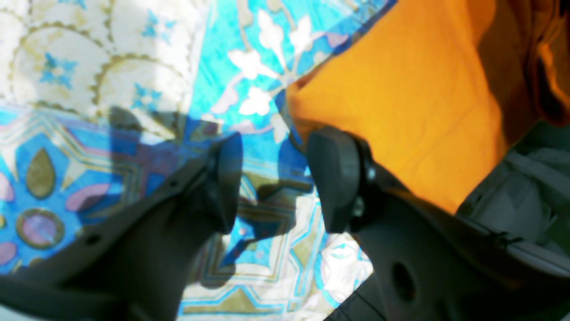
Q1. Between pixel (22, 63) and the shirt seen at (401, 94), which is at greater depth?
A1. Farther: the shirt seen at (401, 94)

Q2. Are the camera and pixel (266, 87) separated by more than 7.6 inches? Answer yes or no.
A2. No.

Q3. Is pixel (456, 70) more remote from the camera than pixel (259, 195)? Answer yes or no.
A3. Yes.

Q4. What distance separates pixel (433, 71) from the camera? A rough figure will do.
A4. Pixel (433, 71) sits about 6 inches away.

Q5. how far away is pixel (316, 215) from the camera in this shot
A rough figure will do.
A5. That's 6 inches.

